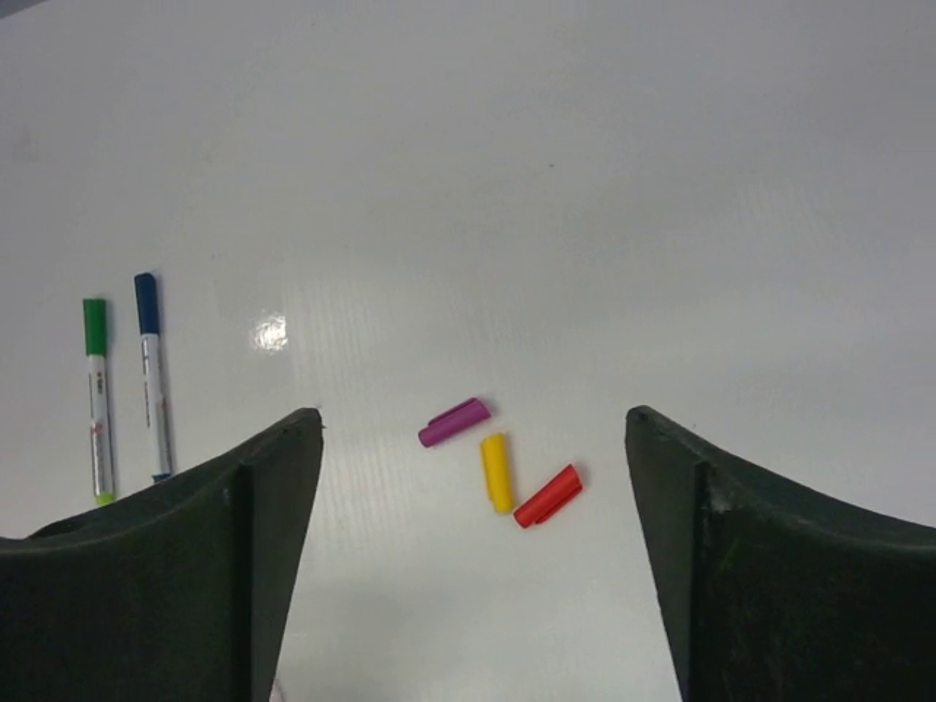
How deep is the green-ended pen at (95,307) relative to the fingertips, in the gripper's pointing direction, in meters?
0.190 meters more.
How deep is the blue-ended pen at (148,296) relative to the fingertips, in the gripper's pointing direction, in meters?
0.190 meters more.
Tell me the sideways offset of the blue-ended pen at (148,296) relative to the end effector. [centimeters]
It comes to 21.9 centimeters to the left.
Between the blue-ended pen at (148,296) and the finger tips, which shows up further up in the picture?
In the picture, the blue-ended pen at (148,296) appears further up.
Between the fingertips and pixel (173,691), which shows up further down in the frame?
Pixel (173,691) is further down in the frame.
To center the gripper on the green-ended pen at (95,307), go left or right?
Left.
